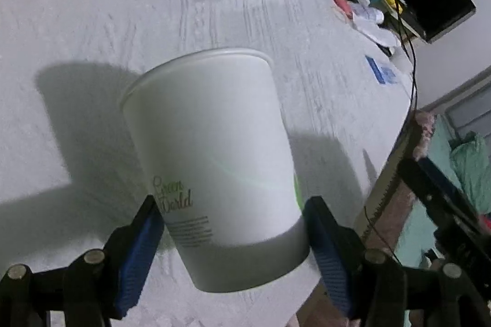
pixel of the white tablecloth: (8,37)
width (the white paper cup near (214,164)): 6 centimetres.
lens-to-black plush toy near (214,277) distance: Not in view.
